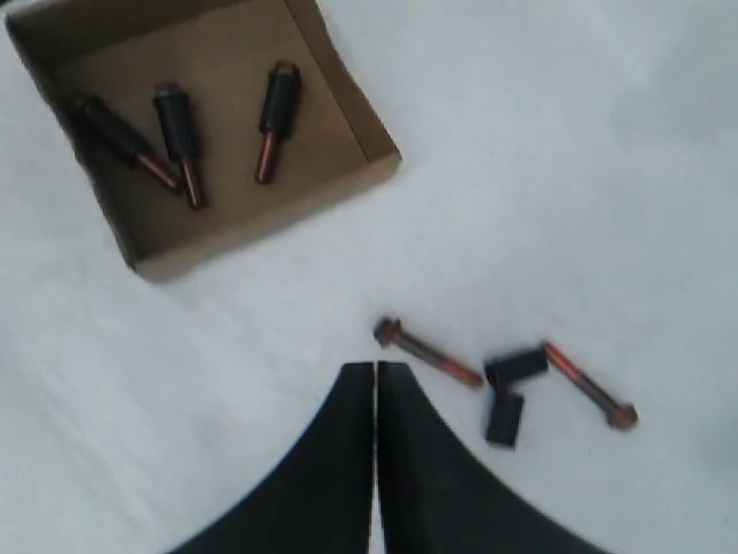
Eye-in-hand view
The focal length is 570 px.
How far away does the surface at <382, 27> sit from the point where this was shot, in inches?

~14in

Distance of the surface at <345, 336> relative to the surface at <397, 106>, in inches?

~6in

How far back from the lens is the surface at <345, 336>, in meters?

~0.32m

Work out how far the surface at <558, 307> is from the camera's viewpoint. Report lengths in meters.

~0.35m

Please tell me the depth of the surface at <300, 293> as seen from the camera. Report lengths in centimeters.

~32cm

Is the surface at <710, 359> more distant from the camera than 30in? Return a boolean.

False

